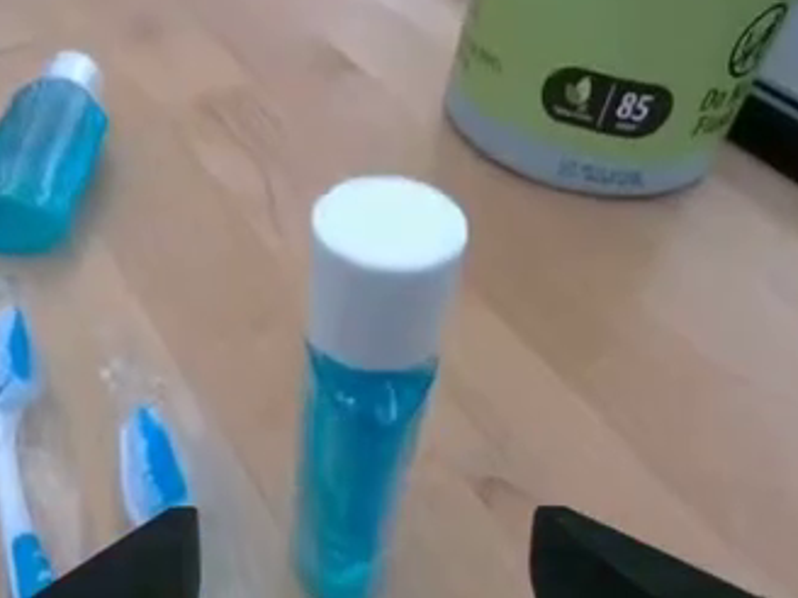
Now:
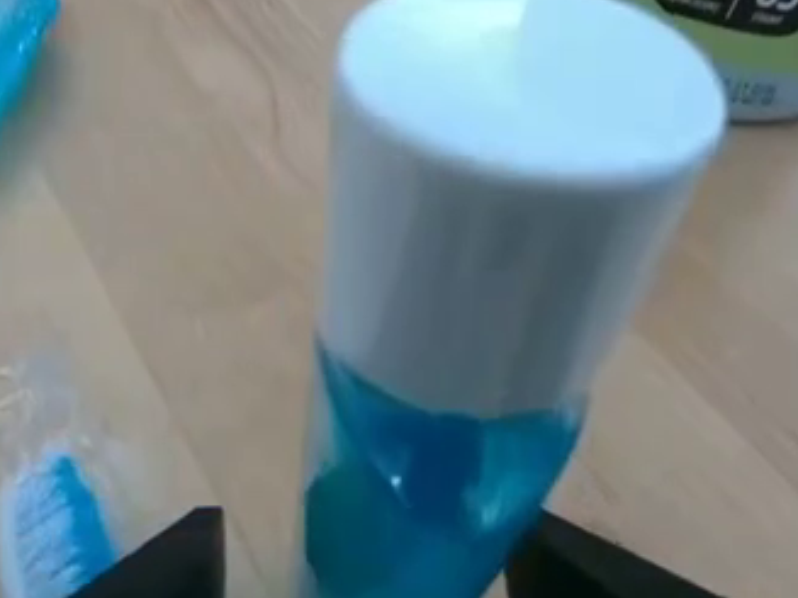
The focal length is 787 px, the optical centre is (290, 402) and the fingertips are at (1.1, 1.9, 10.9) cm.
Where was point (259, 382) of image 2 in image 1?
[263, 386]
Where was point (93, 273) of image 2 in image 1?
[147, 314]
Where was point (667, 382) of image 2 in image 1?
[551, 382]
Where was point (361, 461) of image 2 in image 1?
[331, 400]
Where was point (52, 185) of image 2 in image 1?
[112, 252]
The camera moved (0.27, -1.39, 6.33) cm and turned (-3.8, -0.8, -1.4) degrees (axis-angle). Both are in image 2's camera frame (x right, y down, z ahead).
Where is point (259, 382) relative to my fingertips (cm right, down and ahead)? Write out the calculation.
In image 1: (263, 386)
Lens distortion: small
Without the rotation = (263, 386) rotated by (3.8, 0.8, 1.4) degrees = (275, 333)
Parallax in y = 333 - 382 = -49 px
Pixels from centre = 333 - 402 = -69 px
Depth = (focal length * move down - pixels from centre * move ahead) / parallax = (787 * (-1.39) - (-69) * 6.33) / (-49) = (-1093.93 - (-436.77)) / (-49) = -657.16 / (-49) = 13.4 cm
Right of the camera = (x - centre x) * depth / focal length = (259 - 290) * 13.4 / 787 = -0.5 cm
Down from the camera = (y - centre y) * depth / focal length = (382 - 402) * 13.4 / 787 = -0.3 cm
Offset = (right, down, depth) - fingertips = (-0.5, -0.3, 13.4) - (1.1, 1.9, 10.9) = (-1.6, -2.2, 2.5) cm
Between the fingers? no
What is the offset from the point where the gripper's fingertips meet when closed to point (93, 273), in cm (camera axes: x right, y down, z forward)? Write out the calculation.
In image 1: (147, 314)
Lens distortion: small
Without the rotation = (147, 314) rotated by (3.8, 0.8, 1.4) degrees = (160, 258)
Parallax in x = 160 - 93 = 67 px
Pixels from centre = 160 - 290 = -130 px
Depth = (focal length * move right - pixels from centre * move ahead) / parallax = (787 * 0.27 - (-130) * 6.33) / 67 = (212.49 - (-822.9)) / 67 = 1035.39 / 67 = 15.5 cm
Right of the camera = (x - centre x) * depth / focal length = (93 - 290) * 15.5 / 787 = -3.9 cm
Down from the camera = (y - centre y) * depth / focal length = (273 - 402) * 15.5 / 787 = -2.5 cm
Offset = (right, down, depth) - fingertips = (-3.9, -2.5, 15.5) - (1.1, 1.9, 10.9) = (-5.0, -4.4, 4.6) cm
Between the fingers? no
